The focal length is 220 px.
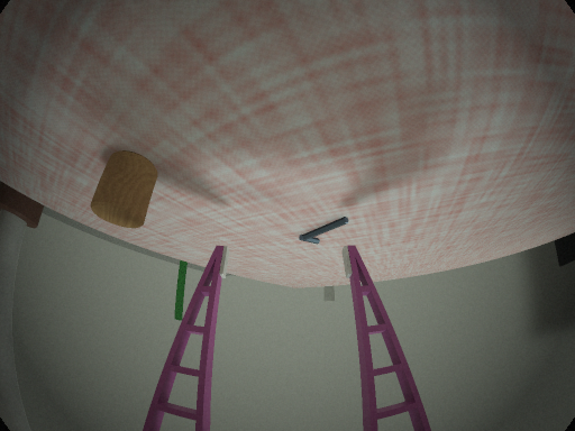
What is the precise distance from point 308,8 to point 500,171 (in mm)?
142

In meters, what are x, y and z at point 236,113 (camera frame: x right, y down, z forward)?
(-0.019, -0.038, 0.073)

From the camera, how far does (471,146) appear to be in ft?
0.25

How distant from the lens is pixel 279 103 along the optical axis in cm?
7.0

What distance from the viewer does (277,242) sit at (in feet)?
0.72

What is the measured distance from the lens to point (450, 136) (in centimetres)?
7.5

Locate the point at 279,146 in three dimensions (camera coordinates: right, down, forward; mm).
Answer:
(-4, -30, 91)

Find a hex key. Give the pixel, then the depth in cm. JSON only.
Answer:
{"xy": [322, 229], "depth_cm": 17.3}

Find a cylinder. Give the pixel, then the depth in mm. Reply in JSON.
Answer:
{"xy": [125, 190], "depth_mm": 80}

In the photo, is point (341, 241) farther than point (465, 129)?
Yes

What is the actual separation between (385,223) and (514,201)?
0.448 ft

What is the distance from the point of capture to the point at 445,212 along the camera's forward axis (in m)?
0.15

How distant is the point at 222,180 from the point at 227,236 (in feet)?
0.33

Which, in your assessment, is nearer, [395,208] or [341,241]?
[395,208]

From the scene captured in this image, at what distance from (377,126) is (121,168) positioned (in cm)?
11.5

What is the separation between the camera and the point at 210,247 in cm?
24.5

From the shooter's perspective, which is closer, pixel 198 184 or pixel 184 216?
pixel 198 184

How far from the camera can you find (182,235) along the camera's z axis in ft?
0.68

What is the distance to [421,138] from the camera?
79 mm
